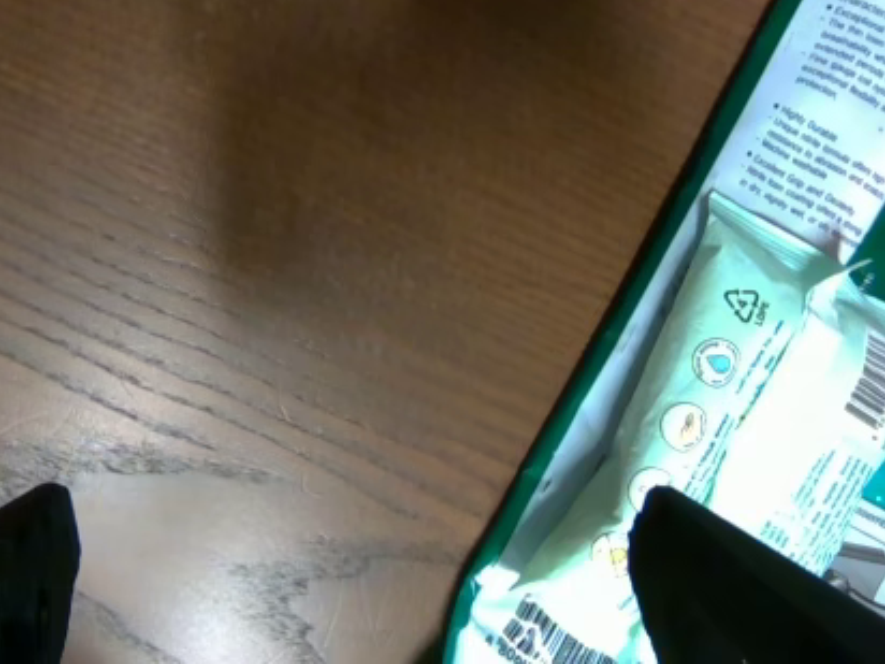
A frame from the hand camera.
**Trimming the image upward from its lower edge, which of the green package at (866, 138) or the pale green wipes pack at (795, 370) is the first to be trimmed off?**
the pale green wipes pack

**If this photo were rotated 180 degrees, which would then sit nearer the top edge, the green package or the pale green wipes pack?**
the pale green wipes pack

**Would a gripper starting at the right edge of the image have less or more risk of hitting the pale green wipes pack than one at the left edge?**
more

